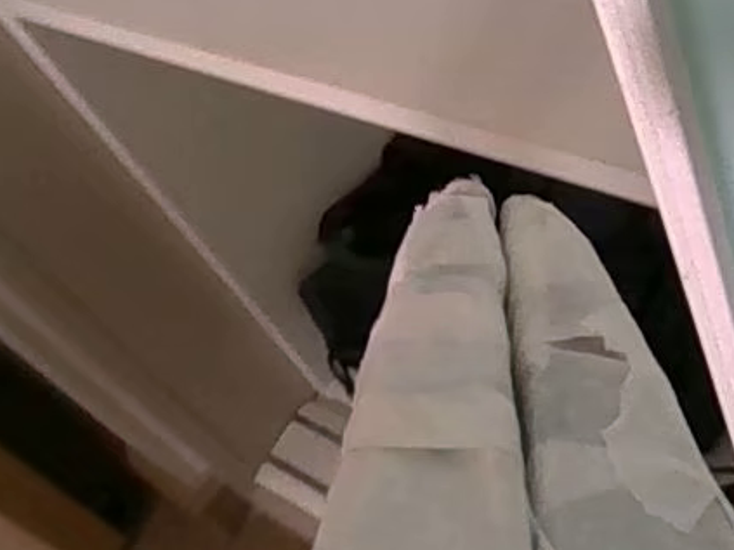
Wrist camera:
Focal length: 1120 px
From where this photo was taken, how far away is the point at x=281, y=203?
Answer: Roughly 86.1 cm.
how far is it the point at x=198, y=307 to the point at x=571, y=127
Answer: Roughly 50.8 cm.
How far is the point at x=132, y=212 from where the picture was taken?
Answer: Roughly 79.5 cm.
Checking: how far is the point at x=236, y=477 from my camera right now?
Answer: Roughly 96.5 cm.
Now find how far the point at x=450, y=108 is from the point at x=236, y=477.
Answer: Roughly 58.9 cm.
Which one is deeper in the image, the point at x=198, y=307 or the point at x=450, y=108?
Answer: The point at x=198, y=307.
